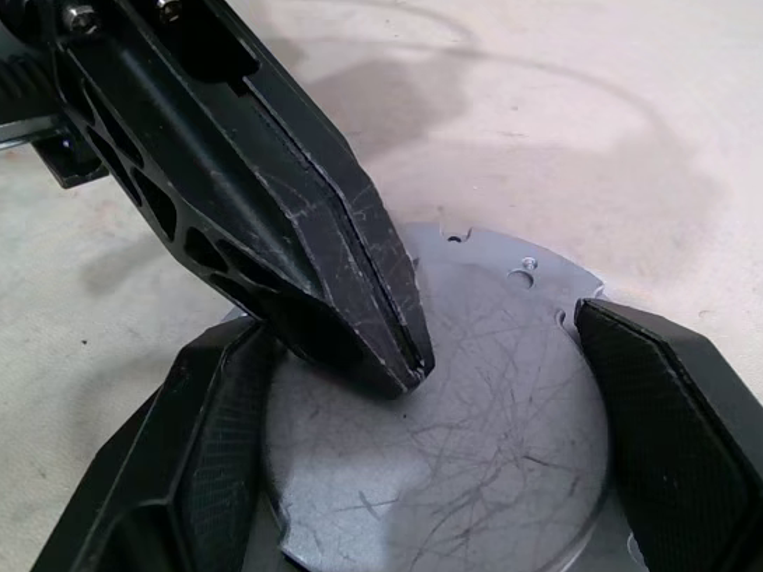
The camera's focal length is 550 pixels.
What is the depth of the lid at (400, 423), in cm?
8.7
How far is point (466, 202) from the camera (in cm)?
15.5
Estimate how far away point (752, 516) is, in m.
0.058
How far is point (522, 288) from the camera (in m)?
0.105
